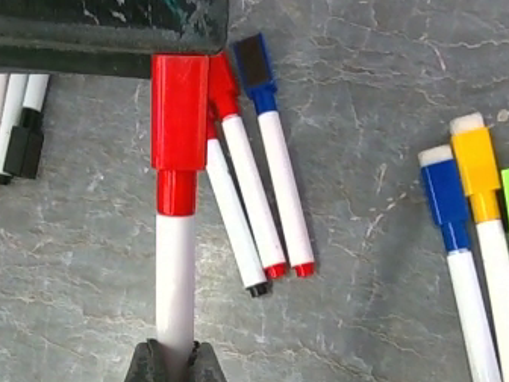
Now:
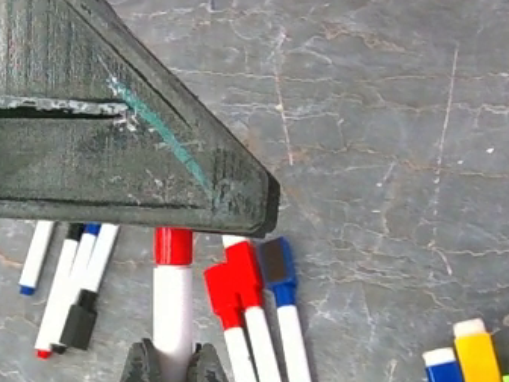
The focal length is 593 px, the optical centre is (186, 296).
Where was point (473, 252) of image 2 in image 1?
[468, 44]
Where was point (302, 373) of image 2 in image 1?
[287, 184]
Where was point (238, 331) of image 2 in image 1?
[214, 143]
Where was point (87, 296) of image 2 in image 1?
[30, 115]
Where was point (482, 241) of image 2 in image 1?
[478, 32]
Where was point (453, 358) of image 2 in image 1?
[450, 156]
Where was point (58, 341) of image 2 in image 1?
[1, 170]
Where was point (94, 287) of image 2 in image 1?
[37, 105]
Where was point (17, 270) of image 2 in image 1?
out of view
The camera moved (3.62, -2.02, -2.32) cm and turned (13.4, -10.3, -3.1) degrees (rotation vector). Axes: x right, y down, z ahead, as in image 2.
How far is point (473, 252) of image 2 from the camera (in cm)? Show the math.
In image 1: (468, 44)
Lens distortion: small
With the camera's turn undone = (468, 44) rotated by (-13.4, 10.3, 3.1) degrees = (597, 196)
Parallax in x = 597 - 473 = 124 px
Pixels from centre = 597 - 186 = 411 px
Depth = (focal length · move right - pixels from centre · move ahead) / parallax = (593 · 3.62 - 411 · (-2.32)) / 124 = (2146.66 - (-953.52)) / 124 = 3100.18 / 124 = 25.0 cm
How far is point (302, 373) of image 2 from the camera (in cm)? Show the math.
In image 1: (287, 184)
Lens distortion: small
With the camera's turn undone = (287, 184) rotated by (-13.4, 10.3, 3.1) degrees = (402, 331)
Parallax in x = 402 - 302 = 100 px
Pixels from centre = 402 - 186 = 216 px
Depth = (focal length · move right - pixels from centre · move ahead) / parallax = (593 · 3.62 - 216 · (-2.32)) / 100 = (2146.66 - (-501.12)) / 100 = 2647.78 / 100 = 26.5 cm
